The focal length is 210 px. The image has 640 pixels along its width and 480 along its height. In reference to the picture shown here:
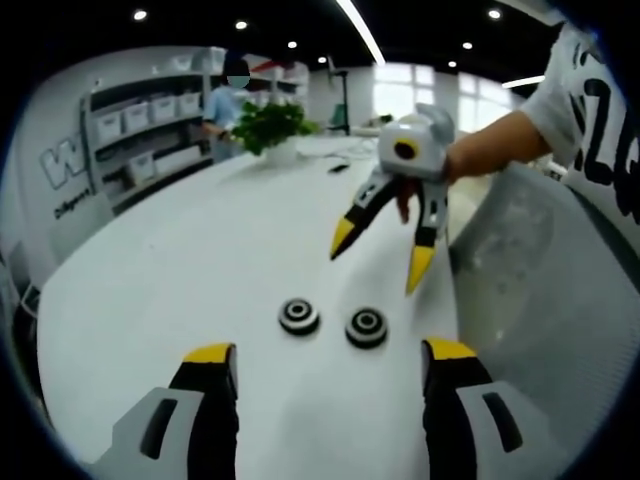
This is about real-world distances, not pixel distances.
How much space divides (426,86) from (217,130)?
4.331 metres

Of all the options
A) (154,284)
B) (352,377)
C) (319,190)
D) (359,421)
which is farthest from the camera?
(319,190)

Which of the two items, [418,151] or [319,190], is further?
[319,190]

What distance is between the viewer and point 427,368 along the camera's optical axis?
0.269 feet

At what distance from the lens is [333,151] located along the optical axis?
3.487ft

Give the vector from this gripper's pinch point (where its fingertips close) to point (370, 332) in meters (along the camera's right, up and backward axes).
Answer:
(0.041, -0.025, -0.074)

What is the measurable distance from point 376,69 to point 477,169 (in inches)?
196.77

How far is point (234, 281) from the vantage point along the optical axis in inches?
11.02

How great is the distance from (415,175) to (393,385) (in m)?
0.218

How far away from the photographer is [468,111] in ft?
10.089

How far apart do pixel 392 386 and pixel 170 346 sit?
0.246m

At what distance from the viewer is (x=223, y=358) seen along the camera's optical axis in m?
0.084

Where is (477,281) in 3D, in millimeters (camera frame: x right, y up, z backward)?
(222, -52, -248)

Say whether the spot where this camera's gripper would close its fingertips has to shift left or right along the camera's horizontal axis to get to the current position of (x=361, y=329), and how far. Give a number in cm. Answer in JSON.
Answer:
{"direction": "right", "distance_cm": 3.2}

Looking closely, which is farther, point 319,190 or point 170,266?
point 319,190

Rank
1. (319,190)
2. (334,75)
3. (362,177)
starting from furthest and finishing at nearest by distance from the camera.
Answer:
(334,75) → (362,177) → (319,190)

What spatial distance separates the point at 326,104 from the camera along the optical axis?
159.90 inches

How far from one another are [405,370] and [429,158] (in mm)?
207

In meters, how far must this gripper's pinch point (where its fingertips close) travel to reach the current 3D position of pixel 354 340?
0.085

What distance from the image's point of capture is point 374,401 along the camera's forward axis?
14.4cm

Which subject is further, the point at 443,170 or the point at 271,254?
the point at 271,254

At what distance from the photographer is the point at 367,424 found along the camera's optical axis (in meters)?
0.127

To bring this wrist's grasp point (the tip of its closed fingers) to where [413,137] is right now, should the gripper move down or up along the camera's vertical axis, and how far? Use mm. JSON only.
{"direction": "up", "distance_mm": 163}

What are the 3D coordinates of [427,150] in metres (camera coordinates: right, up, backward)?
(0.101, 0.093, -0.175)

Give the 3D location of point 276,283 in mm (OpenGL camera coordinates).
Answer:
(-64, -50, -276)

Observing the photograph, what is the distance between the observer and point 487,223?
254 mm

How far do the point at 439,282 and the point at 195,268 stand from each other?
0.375m
